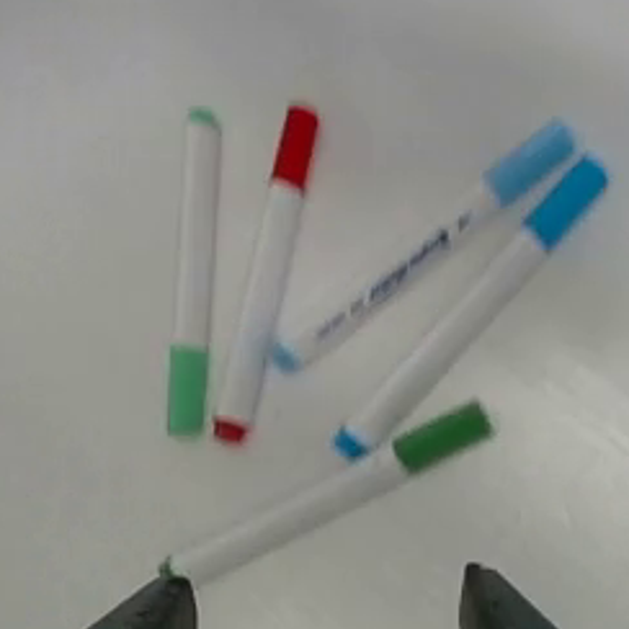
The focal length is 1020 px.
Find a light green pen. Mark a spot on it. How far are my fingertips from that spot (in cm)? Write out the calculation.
Where the fingertips would meet: pixel (324, 595), depth ≈ 14.9 cm
Light green pen: pixel (197, 217), depth ≈ 36.9 cm
Forward = object depth - fingertip depth = 36.9 - 14.9 = 22.0 cm
Right of the fingertips ≈ -5.4 cm
Down from the fingertips ≈ -10.8 cm
Straight-line distance = sqrt(forward^2 + right^2 + down^2) = sqrt(22.0^2 + (-5.4)^2 + (-10.8)^2) = 25.1 cm
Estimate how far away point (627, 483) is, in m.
0.30
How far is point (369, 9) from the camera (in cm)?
36.5
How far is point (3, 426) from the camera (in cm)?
39.0
